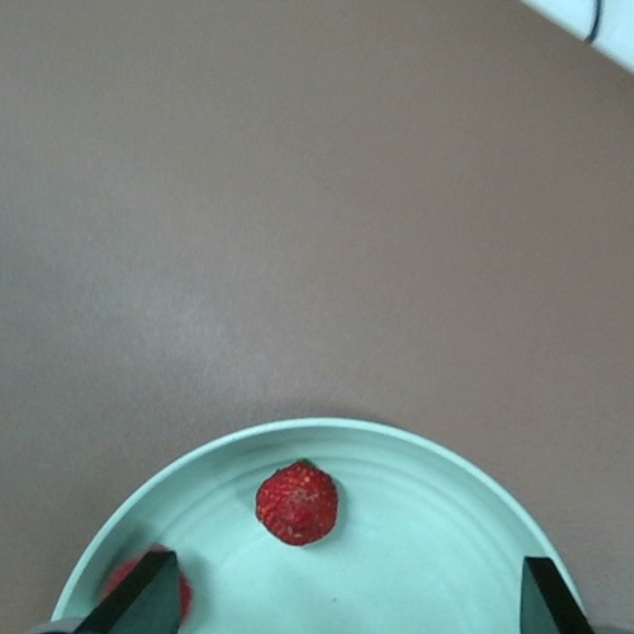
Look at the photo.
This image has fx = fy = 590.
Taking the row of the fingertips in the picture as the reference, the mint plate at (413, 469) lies above it.
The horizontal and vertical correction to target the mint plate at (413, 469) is 2 centimeters right and 2 centimeters up.
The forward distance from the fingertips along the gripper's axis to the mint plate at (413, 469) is 7 centimeters.
